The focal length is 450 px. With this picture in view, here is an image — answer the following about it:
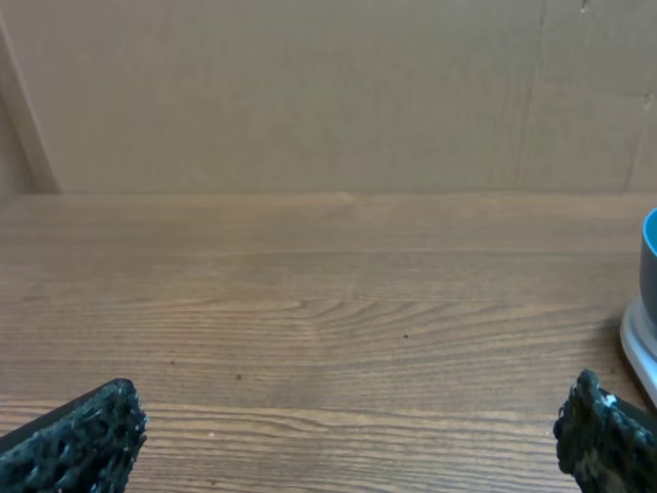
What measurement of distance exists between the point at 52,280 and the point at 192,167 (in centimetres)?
24.1

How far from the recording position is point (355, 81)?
22.06 inches

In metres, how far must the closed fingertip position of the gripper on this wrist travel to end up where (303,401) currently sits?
0.23

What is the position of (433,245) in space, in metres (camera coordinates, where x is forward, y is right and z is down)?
(0.484, 0.116, -0.001)

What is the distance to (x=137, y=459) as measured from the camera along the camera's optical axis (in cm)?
28.4

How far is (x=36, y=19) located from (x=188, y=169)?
0.25 m

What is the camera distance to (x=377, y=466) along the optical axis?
263 mm

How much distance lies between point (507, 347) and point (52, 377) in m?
0.35

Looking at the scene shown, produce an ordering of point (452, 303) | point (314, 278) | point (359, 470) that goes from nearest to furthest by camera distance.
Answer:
point (359, 470), point (452, 303), point (314, 278)

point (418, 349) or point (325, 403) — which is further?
point (418, 349)

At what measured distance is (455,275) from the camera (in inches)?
16.92

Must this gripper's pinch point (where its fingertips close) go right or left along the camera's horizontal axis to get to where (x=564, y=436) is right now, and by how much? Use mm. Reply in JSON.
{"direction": "right", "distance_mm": 47}

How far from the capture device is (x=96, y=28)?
57.6 cm

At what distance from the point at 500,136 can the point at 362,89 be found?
7.45 inches

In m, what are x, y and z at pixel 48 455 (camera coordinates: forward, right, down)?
(0.072, -0.044, 0.033)

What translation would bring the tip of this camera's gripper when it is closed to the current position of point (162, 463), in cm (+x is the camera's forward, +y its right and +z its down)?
(18.5, -10.8, 10.0)

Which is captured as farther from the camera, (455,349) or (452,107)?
(452,107)

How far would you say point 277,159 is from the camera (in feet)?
2.05

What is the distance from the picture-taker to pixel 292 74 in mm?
567

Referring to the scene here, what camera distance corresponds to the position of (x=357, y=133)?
1.939 ft

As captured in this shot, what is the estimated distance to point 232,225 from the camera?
1.842ft

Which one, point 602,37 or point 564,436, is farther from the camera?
point 602,37

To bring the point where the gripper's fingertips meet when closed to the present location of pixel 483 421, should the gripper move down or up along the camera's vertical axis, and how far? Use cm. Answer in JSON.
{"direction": "down", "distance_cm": 8.0}

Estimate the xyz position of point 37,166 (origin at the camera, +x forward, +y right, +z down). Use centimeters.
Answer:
(68.4, -42.8, -11.8)

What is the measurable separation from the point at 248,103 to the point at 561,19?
0.40 m

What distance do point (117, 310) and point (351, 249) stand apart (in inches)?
9.29

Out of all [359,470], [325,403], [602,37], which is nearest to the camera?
[359,470]
